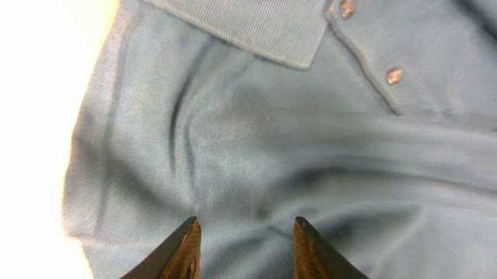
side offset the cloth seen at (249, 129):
0.1 cm to the right.
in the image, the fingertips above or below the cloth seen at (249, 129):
Below.
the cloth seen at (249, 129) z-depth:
16.8 cm.
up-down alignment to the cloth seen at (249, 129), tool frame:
0.5 cm up.
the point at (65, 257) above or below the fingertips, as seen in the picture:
Below.
